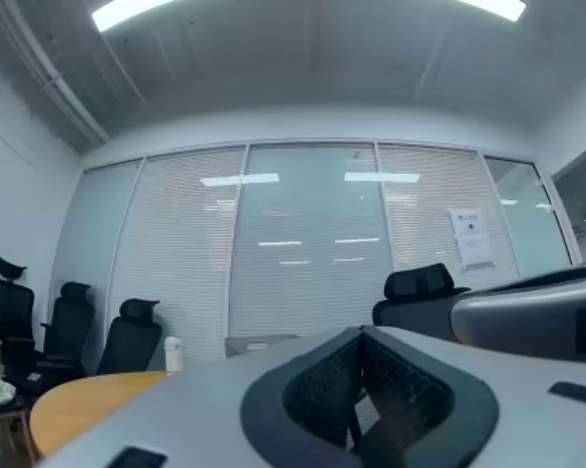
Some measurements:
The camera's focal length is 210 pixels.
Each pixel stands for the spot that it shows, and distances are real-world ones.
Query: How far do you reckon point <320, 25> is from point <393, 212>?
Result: approximately 206.8 centimeters
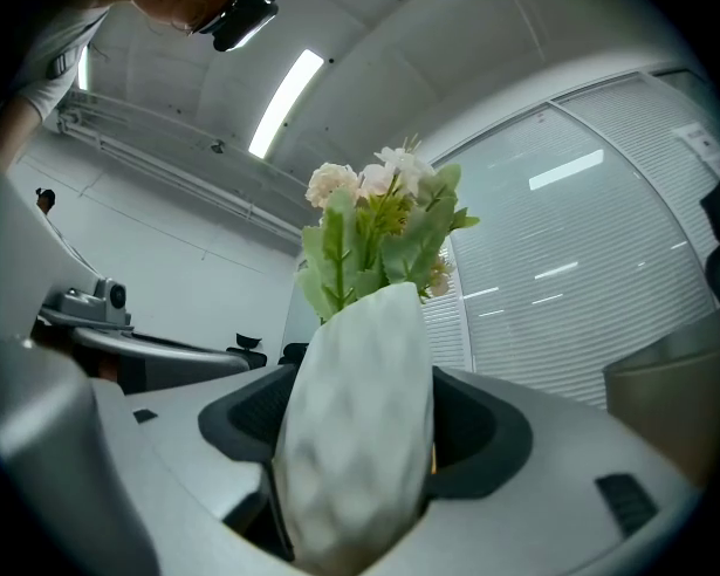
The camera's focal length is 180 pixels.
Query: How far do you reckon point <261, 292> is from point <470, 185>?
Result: approximately 264.8 centimeters
